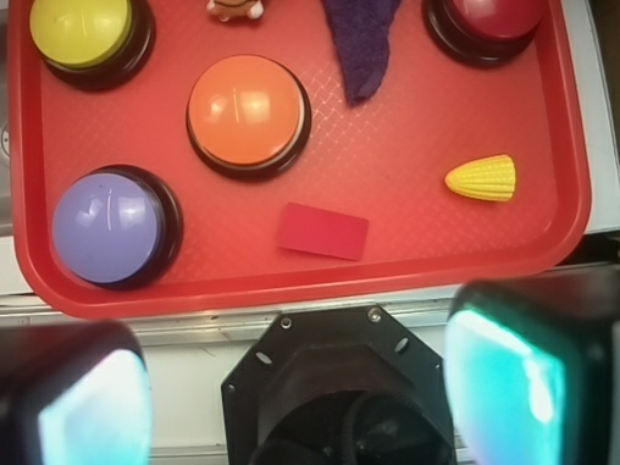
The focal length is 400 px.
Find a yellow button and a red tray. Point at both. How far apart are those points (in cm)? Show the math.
Yellow button: at (82, 11), depth ≈ 26.3 cm
Red tray: at (375, 161), depth ≈ 29.5 cm
Gap in the image plane ≈ 22.6 cm
Depth gap = 29.5 − 26.3 = 3.2 cm
Total distance = √(gap in the image plane² + depth gap²) = √(22.6² + 3.2²) = 22.8 cm
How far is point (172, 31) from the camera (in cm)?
29.7
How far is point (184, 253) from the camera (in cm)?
28.8
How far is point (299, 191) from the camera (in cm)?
29.2
